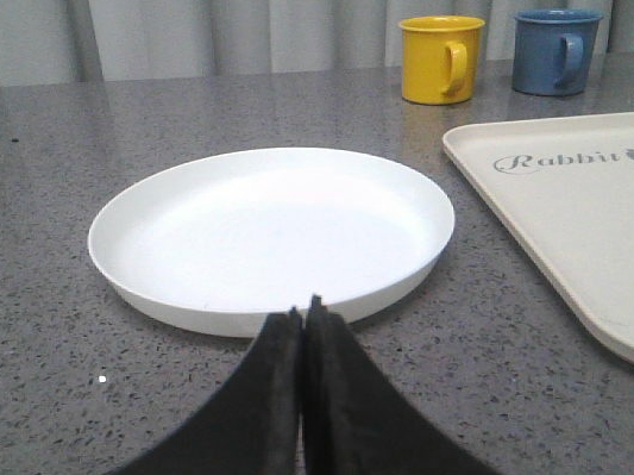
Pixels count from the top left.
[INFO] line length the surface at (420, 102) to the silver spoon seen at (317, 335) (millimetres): not found
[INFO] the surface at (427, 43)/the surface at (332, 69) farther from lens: surface at (332, 69)
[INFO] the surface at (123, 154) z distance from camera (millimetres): 467
